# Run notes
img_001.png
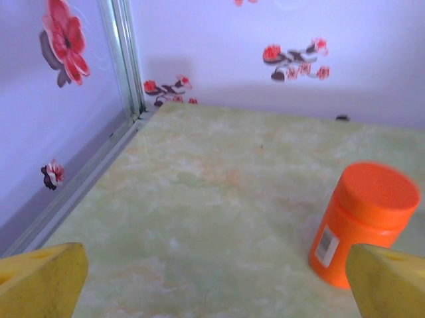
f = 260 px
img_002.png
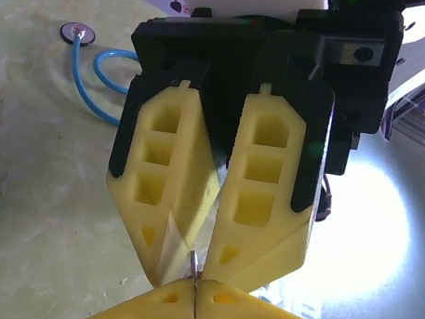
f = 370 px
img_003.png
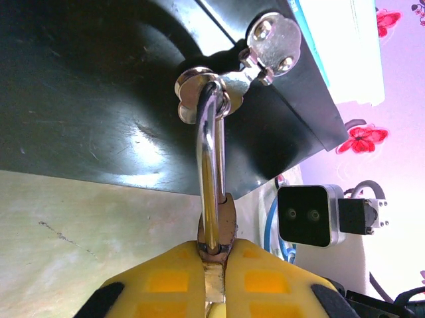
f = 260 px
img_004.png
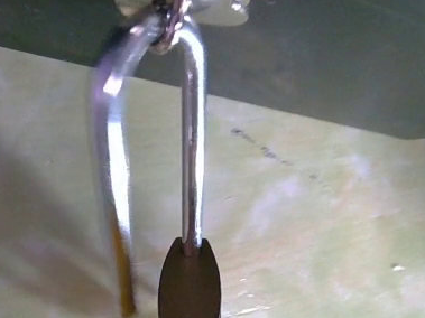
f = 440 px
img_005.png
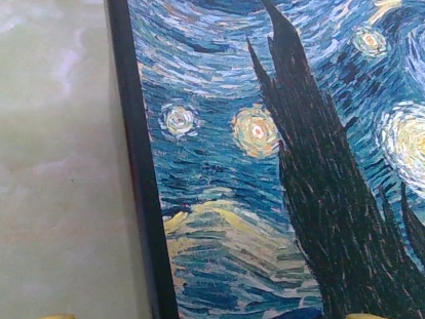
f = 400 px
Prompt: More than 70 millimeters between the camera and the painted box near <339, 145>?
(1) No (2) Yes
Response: (2)

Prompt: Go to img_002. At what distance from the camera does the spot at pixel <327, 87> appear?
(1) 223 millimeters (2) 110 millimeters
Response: (2)

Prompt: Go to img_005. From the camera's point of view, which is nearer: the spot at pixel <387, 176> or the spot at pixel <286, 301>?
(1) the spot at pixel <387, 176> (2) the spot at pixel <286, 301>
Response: (2)

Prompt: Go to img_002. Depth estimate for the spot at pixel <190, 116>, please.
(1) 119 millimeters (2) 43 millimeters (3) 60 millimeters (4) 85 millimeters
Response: (1)

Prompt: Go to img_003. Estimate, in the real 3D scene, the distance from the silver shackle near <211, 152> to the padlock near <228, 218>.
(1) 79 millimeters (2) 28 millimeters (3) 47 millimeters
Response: (2)

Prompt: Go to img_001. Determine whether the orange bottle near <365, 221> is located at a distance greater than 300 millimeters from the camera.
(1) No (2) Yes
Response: (1)

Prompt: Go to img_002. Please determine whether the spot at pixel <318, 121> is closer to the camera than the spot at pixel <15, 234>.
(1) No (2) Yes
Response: (2)

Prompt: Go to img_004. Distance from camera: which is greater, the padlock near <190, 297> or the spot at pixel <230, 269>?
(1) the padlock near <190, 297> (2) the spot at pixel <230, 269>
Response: (2)

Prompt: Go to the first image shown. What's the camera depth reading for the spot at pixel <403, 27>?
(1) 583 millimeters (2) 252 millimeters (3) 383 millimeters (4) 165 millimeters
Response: (3)

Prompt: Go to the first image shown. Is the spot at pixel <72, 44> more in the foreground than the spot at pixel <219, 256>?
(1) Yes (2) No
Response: (2)

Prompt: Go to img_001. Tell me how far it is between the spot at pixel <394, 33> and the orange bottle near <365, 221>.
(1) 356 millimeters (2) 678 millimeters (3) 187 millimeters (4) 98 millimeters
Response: (1)

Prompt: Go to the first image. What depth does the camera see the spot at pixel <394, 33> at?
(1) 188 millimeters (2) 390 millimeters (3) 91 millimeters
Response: (2)

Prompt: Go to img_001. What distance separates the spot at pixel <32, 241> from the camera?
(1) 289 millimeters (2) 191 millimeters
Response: (1)

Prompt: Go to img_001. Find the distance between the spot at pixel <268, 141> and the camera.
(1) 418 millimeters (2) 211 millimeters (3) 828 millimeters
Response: (1)

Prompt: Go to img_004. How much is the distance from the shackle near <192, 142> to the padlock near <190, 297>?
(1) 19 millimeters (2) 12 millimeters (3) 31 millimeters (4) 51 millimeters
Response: (3)

